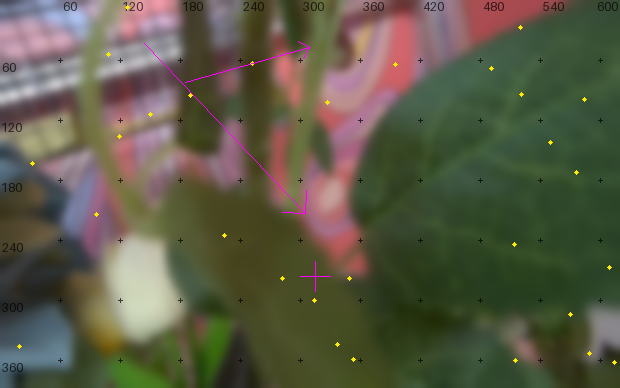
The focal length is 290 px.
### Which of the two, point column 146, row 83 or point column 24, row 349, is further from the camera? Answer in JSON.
{"estimate": "point column 146, row 83"}

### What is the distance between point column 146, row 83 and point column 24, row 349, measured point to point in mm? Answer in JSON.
{"estimate_mm": 312}

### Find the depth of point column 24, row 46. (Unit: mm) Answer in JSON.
{"estimate_mm": 275}

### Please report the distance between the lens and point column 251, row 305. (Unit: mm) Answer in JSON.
{"estimate_mm": 59}

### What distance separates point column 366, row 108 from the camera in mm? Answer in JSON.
{"estimate_mm": 523}

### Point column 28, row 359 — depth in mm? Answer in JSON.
{"estimate_mm": 88}

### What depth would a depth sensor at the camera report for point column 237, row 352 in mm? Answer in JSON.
{"estimate_mm": 78}

